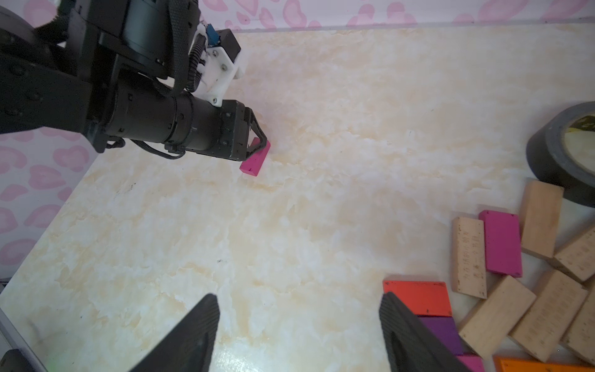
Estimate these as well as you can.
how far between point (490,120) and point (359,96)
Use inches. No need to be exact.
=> 7 in
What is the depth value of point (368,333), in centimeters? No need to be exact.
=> 23 cm
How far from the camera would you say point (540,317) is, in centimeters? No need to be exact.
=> 19 cm
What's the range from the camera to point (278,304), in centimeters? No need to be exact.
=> 27 cm
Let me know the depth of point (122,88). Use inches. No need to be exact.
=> 6 in
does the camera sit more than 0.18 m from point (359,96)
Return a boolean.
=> true
